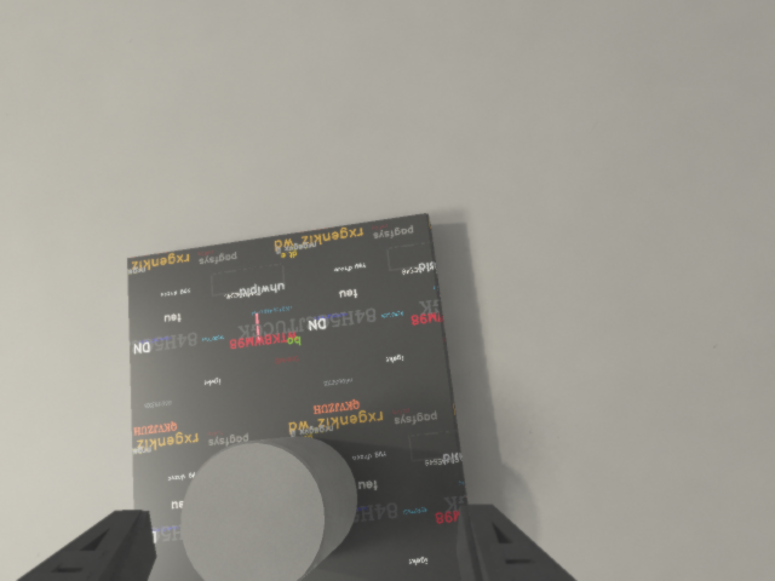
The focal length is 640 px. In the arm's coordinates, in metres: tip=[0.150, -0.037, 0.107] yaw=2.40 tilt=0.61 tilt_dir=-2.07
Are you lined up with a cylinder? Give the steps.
Cylinder: pixel (268, 510)
Where the gripper would land if lowered straight down: (403, 465)
Offset right in the image: about -0.039 m
Offset up in the image: about -0.010 m
Image right, in the arm's axes = (cos(yaw), sin(yaw)) = (cos(2.40), sin(2.40)) = (-0.737, 0.675)
Image up, in the arm's axes = (-sin(yaw), cos(yaw)) = (-0.675, -0.737)
Move = offset right * image right + offset up * image up = -0.039 * (-0.737, 0.675) + (-0.010) * (-0.675, -0.737) = (0.035, -0.019) m
Goal = tip + move = (0.150, -0.037) + (0.035, -0.019) = (0.185, -0.056) m
Length of the move = sqrt(0.035^2 + (-0.019)^2) = 0.040 m
Lined up (within 0.02 m)? 0.040 >= 0.02, so no
